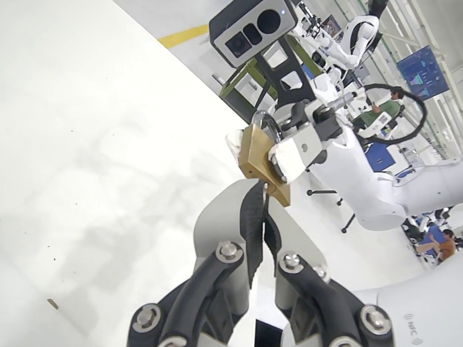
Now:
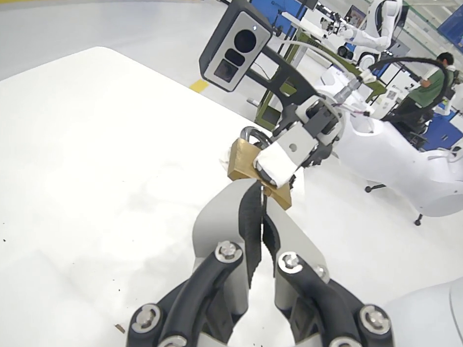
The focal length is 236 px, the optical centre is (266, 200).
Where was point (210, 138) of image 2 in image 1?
[177, 107]
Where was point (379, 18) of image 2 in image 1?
[354, 37]
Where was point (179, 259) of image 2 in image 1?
[129, 233]
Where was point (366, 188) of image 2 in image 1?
[308, 192]
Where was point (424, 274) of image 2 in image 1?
[341, 276]
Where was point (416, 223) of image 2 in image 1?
[343, 230]
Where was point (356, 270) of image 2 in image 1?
hidden
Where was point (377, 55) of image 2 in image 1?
[344, 71]
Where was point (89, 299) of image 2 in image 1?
[17, 266]
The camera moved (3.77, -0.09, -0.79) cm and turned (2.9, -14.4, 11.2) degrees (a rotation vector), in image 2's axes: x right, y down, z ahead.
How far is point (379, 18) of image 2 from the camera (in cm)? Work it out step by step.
In image 1: (354, 37)
Lens distortion: too large to triangulate
Estimated depth ≈ 191.1 cm
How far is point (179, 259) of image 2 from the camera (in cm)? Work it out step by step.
In image 1: (129, 233)
Lens distortion: small
Corrected for the turn = (129, 233) rotated by (-2.9, 14.4, -11.2) degrees = (207, 260)
Shift in x = 207 − 179 = 28 px
Pixels from centre = 207 − 266 = -59 px
Depth = (focal length × move right − pixels from centre × move ahead) / shift = (236 × 3.77 − (-59) × (-0.79)) / 28 = (889.72 − 46.61) / 28 = 843.11 / 28 = 30.1 cm
